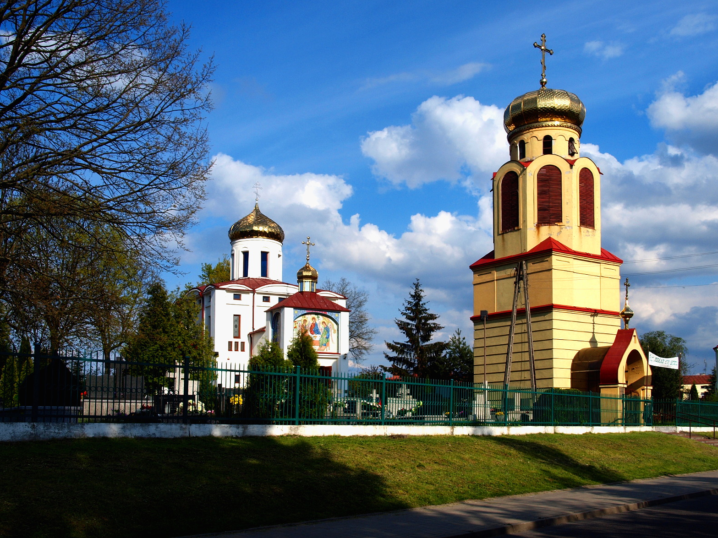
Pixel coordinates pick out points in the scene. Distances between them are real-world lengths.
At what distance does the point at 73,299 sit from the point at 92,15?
514 cm

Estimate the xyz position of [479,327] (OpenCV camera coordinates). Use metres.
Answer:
(6.02, 2.91, 35.33)

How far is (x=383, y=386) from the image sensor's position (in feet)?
55.1

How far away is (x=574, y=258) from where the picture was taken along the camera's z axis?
3238 centimetres

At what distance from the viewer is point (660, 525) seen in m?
10.1

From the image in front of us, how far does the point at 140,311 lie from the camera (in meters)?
26.2

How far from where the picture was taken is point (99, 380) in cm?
1263

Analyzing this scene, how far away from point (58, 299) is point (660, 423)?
2548 cm

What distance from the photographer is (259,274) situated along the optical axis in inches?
2116

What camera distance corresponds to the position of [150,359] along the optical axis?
111 ft

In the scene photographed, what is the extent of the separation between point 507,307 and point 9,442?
2645cm

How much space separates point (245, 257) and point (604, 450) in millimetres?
37590

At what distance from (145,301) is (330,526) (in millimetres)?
24808

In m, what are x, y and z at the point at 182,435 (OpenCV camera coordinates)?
(-3.12, 2.93, 12.45)

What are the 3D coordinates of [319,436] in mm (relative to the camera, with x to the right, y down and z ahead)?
(-828, 3485, 14679)

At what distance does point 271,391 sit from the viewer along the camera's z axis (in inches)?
572

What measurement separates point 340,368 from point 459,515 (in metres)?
37.2

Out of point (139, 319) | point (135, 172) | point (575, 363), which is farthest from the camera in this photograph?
point (575, 363)

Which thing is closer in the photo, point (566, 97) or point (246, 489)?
point (246, 489)

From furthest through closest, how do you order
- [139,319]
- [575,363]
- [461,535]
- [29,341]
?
[575,363], [139,319], [29,341], [461,535]

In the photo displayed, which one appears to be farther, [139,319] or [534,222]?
[534,222]

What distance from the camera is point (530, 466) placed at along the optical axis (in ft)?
51.4
